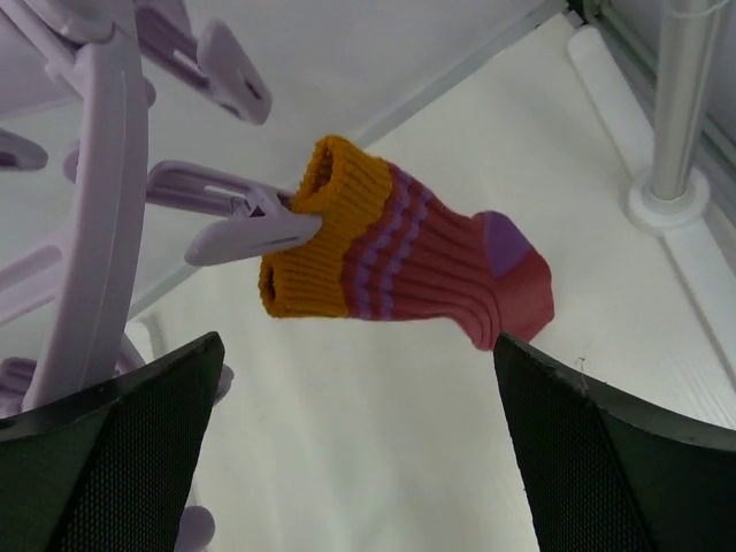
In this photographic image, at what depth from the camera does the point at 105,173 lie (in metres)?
0.102

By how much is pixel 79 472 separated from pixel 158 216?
0.568 metres

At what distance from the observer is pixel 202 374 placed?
0.431ft

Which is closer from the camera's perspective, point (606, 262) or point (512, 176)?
point (606, 262)

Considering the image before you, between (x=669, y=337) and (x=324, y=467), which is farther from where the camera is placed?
(x=324, y=467)

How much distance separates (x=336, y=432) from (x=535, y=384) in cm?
41.4

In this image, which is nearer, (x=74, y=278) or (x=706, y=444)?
(x=706, y=444)

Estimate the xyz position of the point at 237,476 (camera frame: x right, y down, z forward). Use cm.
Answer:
(-16.0, 24.2, 55.0)

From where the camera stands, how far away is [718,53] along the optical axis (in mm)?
194

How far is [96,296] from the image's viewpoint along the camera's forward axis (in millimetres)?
98

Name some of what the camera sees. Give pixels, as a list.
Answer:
- lilac peg [236,224]

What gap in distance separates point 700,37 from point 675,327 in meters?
0.256

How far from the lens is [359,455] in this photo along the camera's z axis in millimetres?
477

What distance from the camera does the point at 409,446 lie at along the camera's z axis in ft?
1.484

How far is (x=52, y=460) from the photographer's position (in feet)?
0.226

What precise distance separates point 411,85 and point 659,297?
0.354 m

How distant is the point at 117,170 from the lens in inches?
4.08

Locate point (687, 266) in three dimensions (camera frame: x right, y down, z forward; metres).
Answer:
(0.252, -0.011, 0.352)
